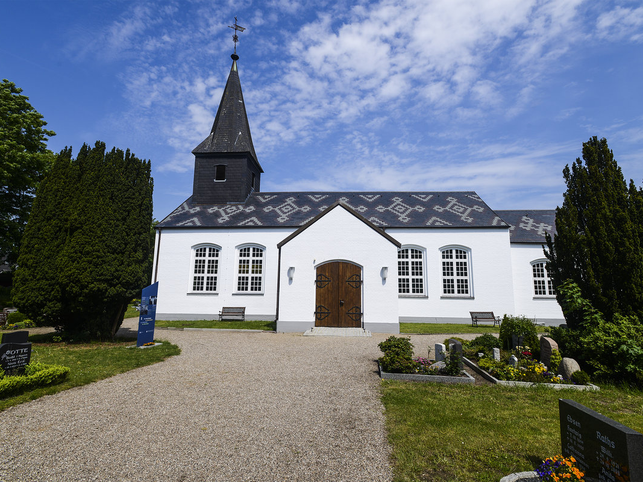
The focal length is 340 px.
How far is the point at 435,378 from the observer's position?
7.62 m

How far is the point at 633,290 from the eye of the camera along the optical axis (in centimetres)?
835

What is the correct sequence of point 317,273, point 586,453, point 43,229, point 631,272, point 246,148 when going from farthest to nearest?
point 246,148, point 317,273, point 43,229, point 631,272, point 586,453

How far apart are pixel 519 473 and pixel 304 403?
3615 millimetres

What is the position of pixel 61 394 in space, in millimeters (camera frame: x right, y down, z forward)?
(-5017, 2960, 6589)

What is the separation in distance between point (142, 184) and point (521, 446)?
1345cm

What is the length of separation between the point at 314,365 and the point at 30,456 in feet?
19.8

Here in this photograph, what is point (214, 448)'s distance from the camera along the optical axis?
14.5 feet

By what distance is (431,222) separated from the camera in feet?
67.7

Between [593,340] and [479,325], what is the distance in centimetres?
1132

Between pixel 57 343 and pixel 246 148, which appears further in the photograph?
pixel 246 148

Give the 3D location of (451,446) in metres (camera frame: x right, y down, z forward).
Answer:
(1.73, 2.74, 4.44)

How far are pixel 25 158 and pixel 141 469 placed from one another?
975 inches

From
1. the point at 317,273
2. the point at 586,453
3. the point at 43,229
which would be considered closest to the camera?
the point at 586,453

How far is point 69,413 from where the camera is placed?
5.59 m

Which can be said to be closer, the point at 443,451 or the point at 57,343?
the point at 443,451

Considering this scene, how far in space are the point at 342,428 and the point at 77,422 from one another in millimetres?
4066

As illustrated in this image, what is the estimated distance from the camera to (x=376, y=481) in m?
3.66

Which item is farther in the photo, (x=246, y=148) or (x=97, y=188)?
(x=246, y=148)

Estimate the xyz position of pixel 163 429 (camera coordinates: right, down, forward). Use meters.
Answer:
(-2.33, 2.78, 5.00)

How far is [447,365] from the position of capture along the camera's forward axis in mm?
7932

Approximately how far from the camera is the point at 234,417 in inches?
216

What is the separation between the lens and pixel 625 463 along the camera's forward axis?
287 cm
